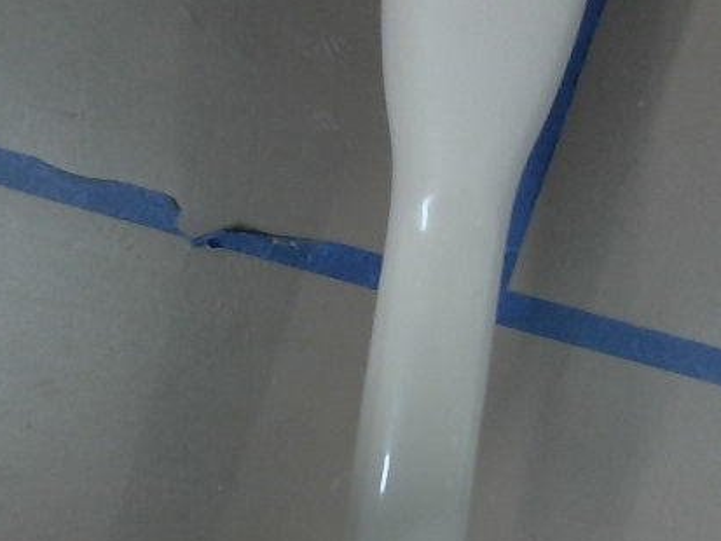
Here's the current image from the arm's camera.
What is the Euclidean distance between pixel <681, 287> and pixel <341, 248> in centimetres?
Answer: 8.9 cm
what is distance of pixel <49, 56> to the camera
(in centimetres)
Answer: Roughly 20.5 cm from the viewpoint.
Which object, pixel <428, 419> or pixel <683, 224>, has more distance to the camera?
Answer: Looks like pixel <683, 224>.
